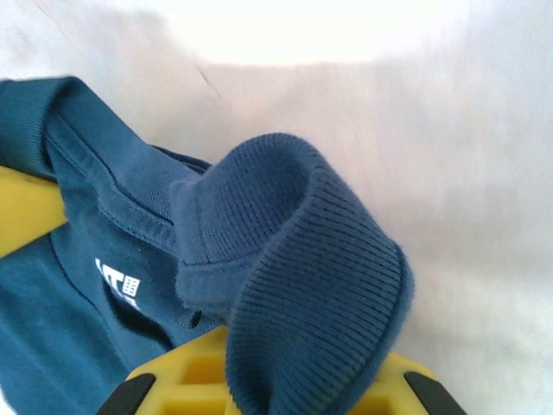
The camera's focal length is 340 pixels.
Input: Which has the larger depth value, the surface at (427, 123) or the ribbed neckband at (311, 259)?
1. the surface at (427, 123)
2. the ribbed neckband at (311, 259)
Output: 1. the surface at (427, 123)
